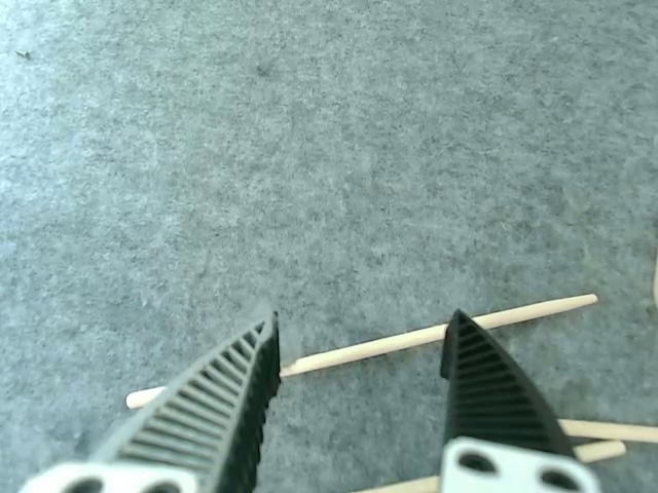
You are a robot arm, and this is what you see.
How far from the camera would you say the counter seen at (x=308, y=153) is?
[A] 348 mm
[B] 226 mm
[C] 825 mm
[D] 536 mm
B

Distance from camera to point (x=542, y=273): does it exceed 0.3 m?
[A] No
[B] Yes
A

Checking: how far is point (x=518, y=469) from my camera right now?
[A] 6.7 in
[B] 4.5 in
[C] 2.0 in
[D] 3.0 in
D

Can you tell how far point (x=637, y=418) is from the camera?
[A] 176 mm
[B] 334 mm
A

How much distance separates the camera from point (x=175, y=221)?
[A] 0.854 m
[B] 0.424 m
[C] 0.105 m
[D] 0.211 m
D

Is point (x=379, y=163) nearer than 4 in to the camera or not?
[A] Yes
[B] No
B

